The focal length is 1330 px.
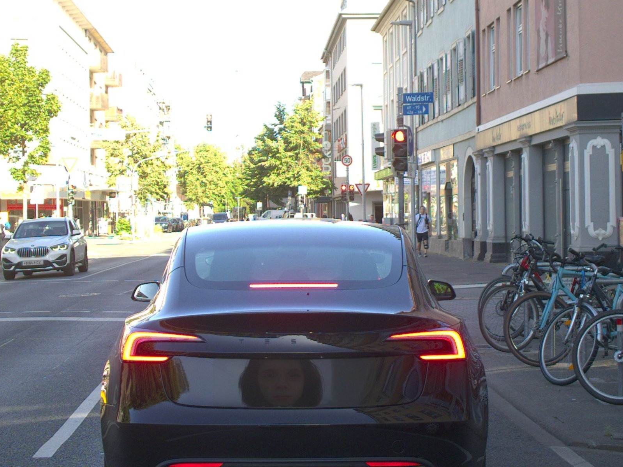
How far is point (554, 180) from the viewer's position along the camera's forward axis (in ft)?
106

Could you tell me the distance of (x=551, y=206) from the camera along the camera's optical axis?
3238 cm

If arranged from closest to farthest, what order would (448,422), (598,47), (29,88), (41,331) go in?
(448,422) < (41,331) < (598,47) < (29,88)

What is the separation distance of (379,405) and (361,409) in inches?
3.8

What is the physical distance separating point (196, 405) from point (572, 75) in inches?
970

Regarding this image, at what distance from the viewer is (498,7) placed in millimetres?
38223

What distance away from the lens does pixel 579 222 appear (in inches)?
1188

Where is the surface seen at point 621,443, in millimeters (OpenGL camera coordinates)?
(1997, -1343, -8642)

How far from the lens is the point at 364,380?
216 inches

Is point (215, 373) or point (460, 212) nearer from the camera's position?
point (215, 373)

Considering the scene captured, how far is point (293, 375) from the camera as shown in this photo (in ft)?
18.9

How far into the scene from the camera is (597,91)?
27.2 metres

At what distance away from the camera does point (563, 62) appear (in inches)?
1171

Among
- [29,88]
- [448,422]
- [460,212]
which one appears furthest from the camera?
[460,212]

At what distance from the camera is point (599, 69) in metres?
27.3

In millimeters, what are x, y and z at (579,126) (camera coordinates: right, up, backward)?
(5582, 2214, -27901)

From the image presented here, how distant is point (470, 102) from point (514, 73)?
24.1 ft

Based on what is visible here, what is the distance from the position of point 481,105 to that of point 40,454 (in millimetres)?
34157

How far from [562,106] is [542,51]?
2.91 metres

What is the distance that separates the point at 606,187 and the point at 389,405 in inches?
877

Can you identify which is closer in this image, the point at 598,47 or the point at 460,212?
the point at 598,47

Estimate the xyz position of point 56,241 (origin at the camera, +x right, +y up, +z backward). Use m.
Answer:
(-6.62, -0.19, -34.54)
